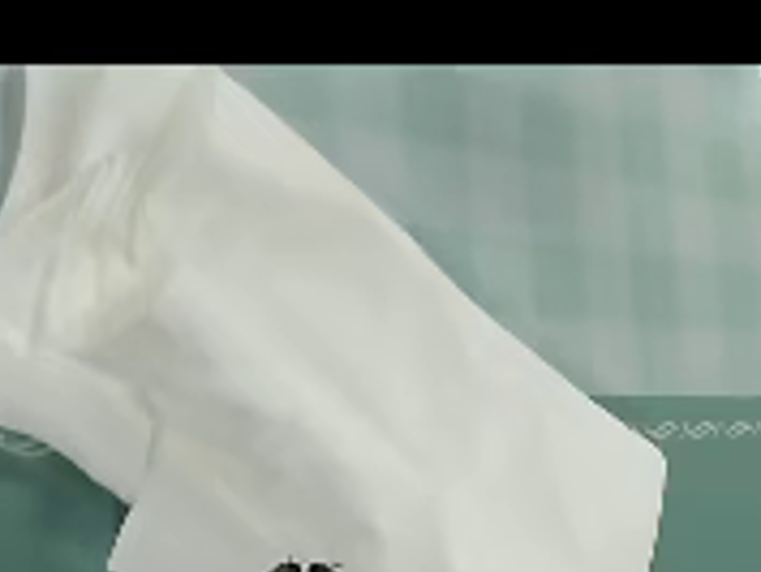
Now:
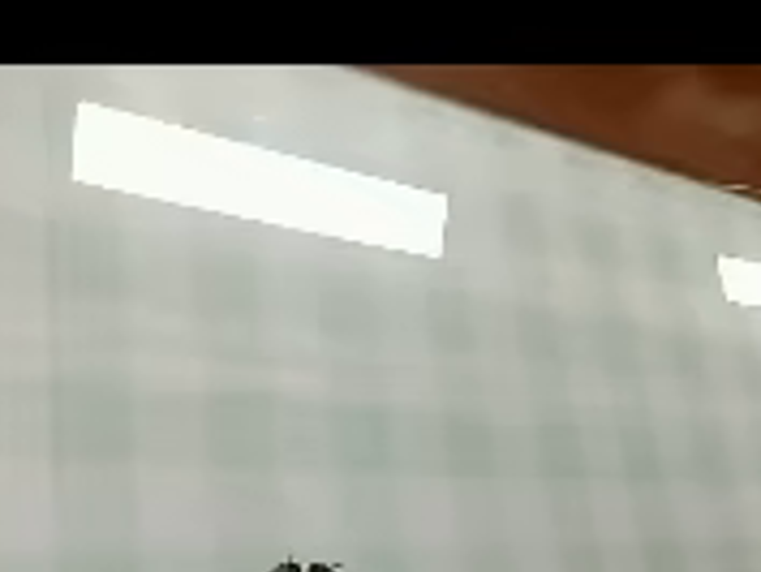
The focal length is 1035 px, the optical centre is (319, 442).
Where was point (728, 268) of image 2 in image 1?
out of view
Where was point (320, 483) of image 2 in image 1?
[382, 141]
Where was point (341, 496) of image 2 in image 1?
[405, 159]
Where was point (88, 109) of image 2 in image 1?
out of view
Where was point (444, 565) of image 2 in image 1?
[509, 255]
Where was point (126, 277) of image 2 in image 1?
out of view
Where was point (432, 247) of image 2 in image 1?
out of view
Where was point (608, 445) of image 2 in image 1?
[694, 147]
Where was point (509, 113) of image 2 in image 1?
out of view
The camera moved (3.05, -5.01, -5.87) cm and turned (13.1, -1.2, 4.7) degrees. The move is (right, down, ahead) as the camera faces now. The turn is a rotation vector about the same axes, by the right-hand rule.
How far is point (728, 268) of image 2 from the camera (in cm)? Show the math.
Match in image 1: out of view, so can't triangulate
Depth by eye ~ 80.3 cm
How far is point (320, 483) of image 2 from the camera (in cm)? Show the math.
Match in image 1: (382, 141)
Lens distortion: small
With the camera's turn undone = (382, 141) rotated by (-13.1, 1.2, -4.7) degrees = (387, 380)
Parallax in y = 380 - 483 = -103 px
Pixels from centre = 380 - 442 = -62 px
Depth = (focal length * move down - pixels from centre * move ahead) / parallax = (1035 * (-5.01) - (-62) * (-5.87)) / (-103) = (-5185.35 - 363.94) / (-103) = -5549.29 / (-103) = 53.9 cm
